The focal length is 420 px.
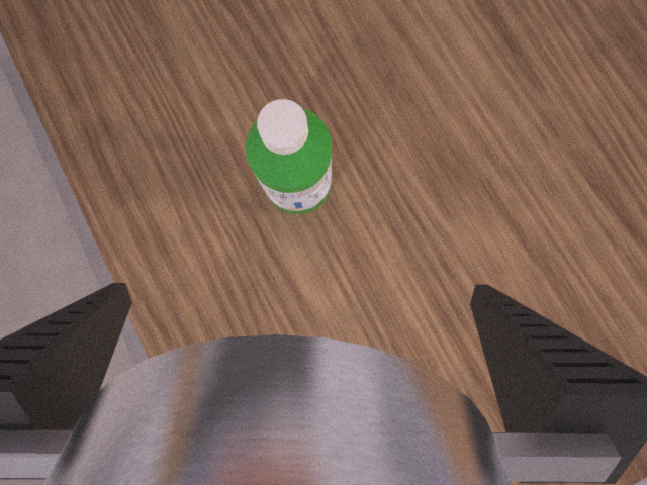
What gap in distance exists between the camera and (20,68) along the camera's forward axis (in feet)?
1.308

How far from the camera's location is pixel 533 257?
0.368 meters

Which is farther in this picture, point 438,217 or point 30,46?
point 30,46

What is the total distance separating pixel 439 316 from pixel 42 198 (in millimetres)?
996

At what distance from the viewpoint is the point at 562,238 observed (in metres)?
0.370

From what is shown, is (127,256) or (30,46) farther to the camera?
(30,46)

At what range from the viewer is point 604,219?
1.219ft

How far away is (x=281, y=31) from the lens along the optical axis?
40.0 centimetres

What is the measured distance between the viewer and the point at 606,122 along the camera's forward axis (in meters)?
0.383

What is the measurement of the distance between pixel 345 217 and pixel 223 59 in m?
0.189

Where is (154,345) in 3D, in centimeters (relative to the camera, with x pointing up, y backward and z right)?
(-8.8, -36.3, -14.6)

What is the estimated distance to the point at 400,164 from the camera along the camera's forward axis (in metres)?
0.381

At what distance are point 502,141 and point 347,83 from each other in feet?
0.496

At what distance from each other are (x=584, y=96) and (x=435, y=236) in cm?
19.0

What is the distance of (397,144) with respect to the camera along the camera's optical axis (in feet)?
1.257

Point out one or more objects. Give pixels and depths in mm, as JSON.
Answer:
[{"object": "bottle", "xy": [290, 156], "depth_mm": 268}]

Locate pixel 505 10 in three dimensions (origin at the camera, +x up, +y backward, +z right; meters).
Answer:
(0.218, -0.399, 0.172)
